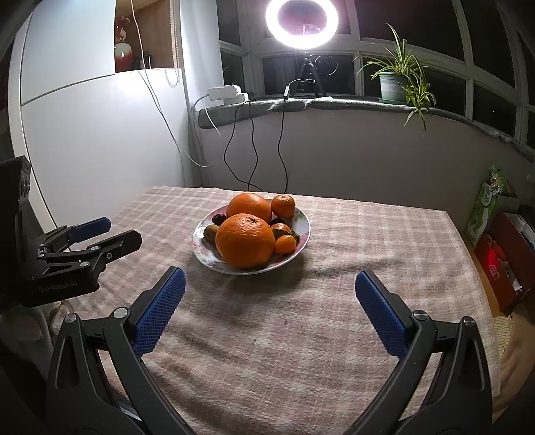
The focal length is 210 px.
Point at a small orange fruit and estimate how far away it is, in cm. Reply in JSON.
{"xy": [283, 204], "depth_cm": 31.8}
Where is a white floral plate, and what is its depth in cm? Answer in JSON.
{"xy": [207, 254], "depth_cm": 27.8}
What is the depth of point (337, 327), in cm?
18.8
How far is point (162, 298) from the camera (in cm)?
8.0
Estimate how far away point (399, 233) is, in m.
0.30
